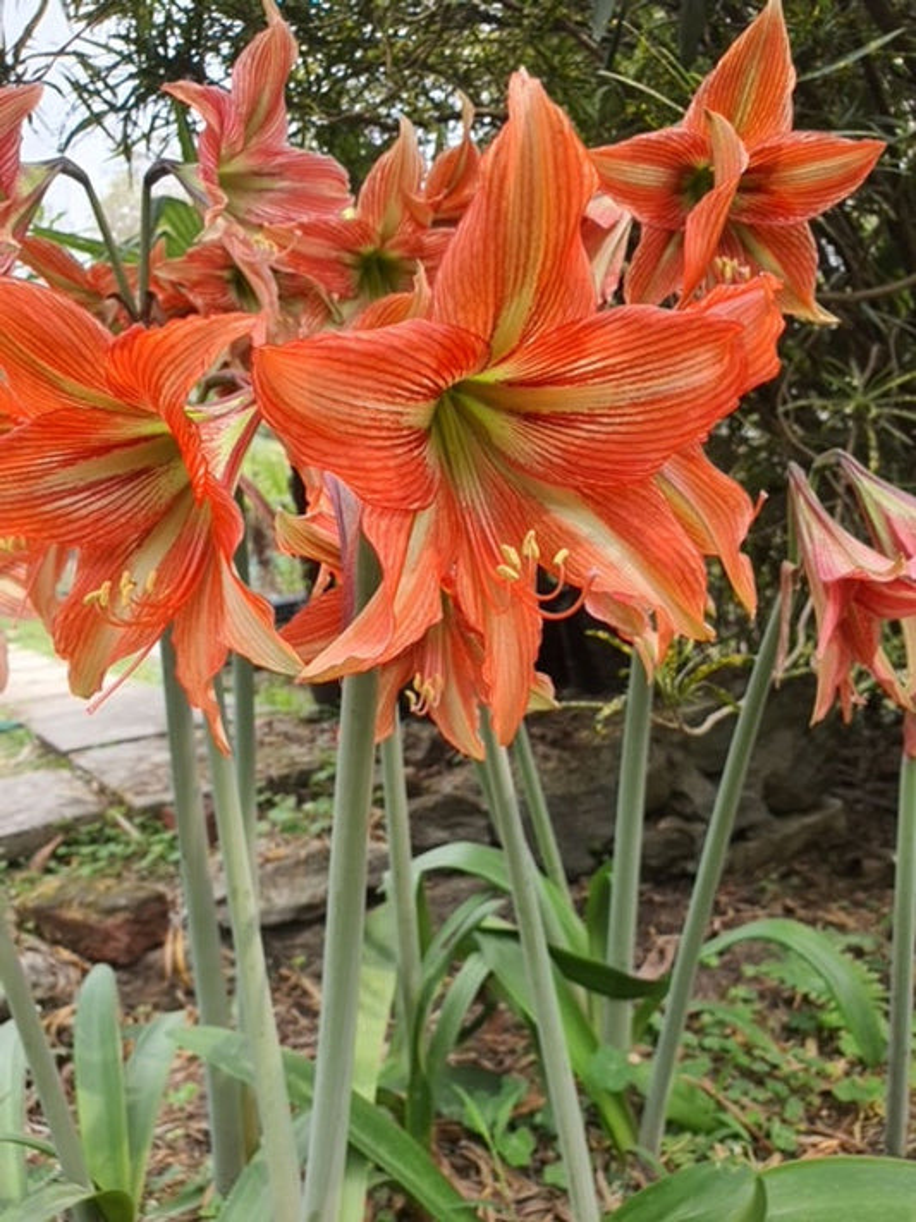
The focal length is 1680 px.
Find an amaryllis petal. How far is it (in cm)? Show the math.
Pixel: (523, 231)
Opposite edges: (495, 358), (547, 97)
Apparent span = √((547 - 495)² + (358 - 97)²) = 266 px
Actual span ≈ 7.4 cm
Distance from the camera = focal length · actual span / apparent span = 1680 · 7.4 / 266 = 46.7 cm
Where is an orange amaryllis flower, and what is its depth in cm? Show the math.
Pixel: (518, 428)
Opposite edges: (471, 717), (569, 124)
Apparent span = √((569 - 471)² + (717 - 124)²) = 601 px
Actual span ≈ 17.6 cm
Distance from the camera = focal length · actual span / apparent span = 1680 · 17.6 / 601 = 49.2 cm
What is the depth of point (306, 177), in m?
0.64
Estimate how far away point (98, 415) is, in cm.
49.6
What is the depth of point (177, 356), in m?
0.47
